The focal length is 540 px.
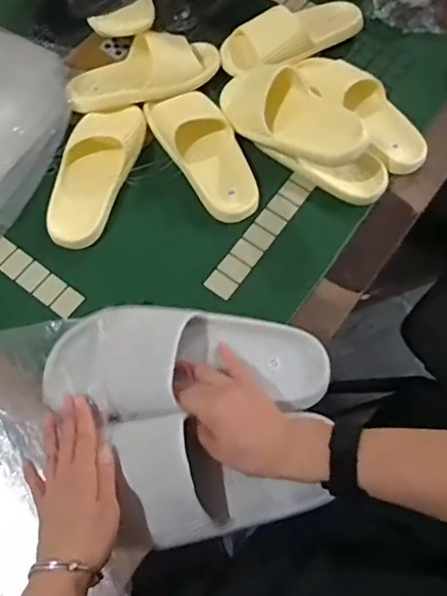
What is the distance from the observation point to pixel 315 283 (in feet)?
2.51

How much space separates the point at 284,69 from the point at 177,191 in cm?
22.9

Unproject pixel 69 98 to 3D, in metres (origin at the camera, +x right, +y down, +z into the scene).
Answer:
(-0.232, -0.303, 0.795)

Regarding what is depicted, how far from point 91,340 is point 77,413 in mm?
72

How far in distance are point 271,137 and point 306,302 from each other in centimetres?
23.5

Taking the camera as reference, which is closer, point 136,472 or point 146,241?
point 136,472

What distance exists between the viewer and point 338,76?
0.84 metres

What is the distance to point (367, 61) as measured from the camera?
0.93 m

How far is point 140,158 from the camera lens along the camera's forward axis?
80.4 centimetres

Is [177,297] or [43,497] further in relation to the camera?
[177,297]

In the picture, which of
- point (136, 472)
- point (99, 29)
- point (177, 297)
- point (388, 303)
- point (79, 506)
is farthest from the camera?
point (388, 303)

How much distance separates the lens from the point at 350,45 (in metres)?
0.92

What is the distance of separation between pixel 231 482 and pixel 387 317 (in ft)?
3.46

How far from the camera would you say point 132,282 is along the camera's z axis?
741mm

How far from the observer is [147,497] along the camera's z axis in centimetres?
49.6

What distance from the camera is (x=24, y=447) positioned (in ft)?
2.06

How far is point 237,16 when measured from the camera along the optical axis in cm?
94.2

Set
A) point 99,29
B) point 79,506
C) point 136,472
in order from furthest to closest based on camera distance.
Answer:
point 99,29, point 136,472, point 79,506

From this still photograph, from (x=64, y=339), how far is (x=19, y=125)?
1.185 ft

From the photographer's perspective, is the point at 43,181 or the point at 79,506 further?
the point at 43,181

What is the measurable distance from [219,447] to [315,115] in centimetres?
47.9

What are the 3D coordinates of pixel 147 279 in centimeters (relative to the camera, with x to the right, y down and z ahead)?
(-10.6, -2.6, 74.6)

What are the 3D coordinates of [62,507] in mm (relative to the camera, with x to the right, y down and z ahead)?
(-134, 173, 459)
